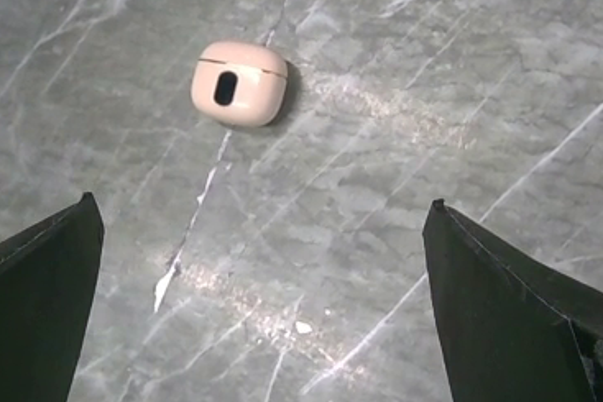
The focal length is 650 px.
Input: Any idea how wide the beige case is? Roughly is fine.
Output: 5cm
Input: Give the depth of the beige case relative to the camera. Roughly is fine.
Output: 34cm
